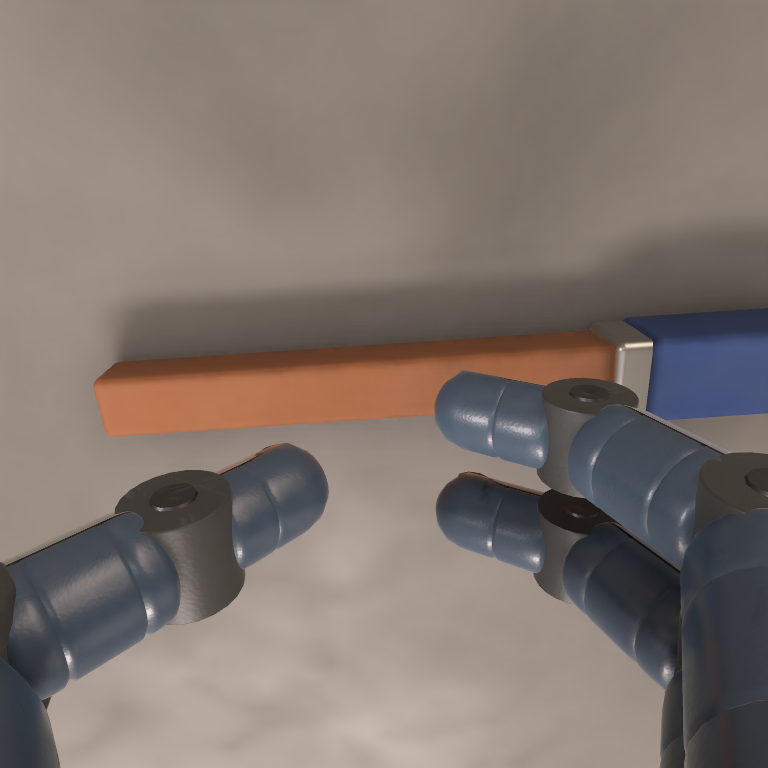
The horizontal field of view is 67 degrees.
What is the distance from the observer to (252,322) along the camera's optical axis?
15.5 cm

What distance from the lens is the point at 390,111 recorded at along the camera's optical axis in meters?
0.138

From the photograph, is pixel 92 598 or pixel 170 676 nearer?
pixel 92 598

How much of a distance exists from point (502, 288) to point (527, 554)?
73 millimetres

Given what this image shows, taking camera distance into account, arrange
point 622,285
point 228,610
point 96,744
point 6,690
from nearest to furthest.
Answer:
point 6,690 < point 622,285 < point 228,610 < point 96,744

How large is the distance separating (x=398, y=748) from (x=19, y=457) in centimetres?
16.7

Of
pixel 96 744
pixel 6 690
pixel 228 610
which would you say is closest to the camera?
pixel 6 690

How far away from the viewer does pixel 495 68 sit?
13.5 cm

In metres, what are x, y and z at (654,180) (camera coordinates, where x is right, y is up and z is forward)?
(0.067, 0.051, 0.146)

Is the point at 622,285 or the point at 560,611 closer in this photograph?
the point at 622,285

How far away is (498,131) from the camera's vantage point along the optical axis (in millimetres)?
140

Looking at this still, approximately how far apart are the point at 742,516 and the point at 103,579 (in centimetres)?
8.3

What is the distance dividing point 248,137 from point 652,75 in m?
0.096

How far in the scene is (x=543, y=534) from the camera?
10.9 cm

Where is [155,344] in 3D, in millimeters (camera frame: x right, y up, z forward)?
(-61, 11, 157)

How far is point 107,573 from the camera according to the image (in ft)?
0.271

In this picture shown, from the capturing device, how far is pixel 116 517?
9.0cm

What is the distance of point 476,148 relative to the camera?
141 mm

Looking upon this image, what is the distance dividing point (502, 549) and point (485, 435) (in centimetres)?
2.4

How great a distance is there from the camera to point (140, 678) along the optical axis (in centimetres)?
20.1

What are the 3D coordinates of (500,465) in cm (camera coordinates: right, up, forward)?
(3.5, -2.4, 17.5)

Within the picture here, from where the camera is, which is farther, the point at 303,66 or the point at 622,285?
the point at 622,285

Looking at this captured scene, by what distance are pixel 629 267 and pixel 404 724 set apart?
0.578ft
